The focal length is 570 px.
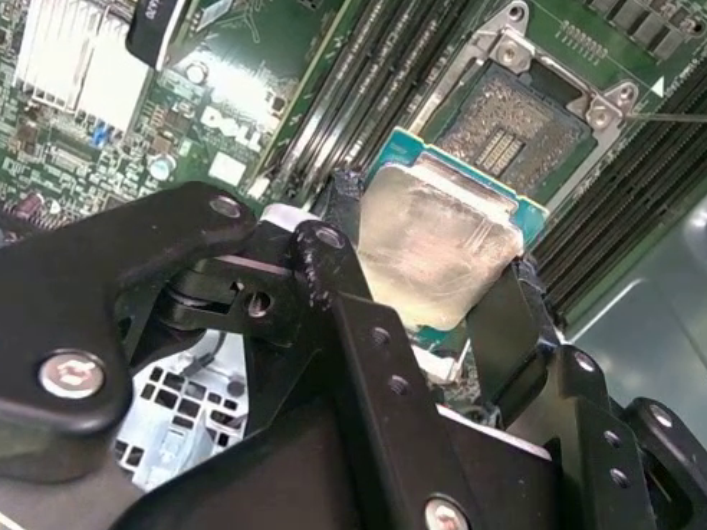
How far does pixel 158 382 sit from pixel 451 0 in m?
0.245

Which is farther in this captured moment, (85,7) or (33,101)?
(33,101)

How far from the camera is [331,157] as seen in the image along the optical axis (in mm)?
243

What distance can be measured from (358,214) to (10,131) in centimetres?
19.1

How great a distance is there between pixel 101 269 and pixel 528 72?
0.615 feet

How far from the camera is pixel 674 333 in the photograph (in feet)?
0.747

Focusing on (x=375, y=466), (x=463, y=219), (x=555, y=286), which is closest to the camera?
(x=375, y=466)

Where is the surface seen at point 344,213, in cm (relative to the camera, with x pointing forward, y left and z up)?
(13.0, 0.2, 1.2)

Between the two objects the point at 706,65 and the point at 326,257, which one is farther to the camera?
the point at 706,65

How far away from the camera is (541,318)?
0.131 meters

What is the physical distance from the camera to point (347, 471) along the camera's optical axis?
0.069 metres

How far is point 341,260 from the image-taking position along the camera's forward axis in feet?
0.354

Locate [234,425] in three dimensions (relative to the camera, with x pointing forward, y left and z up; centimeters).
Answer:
(33.0, 6.8, -9.3)

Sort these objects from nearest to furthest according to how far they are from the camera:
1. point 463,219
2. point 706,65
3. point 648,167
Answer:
point 463,219 < point 706,65 < point 648,167

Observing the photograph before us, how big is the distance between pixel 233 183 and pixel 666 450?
0.203m

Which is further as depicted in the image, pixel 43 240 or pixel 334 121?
pixel 334 121

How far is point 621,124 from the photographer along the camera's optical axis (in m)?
0.225

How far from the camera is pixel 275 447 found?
6.8cm

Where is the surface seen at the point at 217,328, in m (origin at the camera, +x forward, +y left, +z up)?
(0.104, 0.024, -0.011)

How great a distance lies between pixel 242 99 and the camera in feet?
0.769

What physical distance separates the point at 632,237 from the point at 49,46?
0.254 m

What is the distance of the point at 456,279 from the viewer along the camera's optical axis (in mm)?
149

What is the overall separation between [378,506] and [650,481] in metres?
0.066
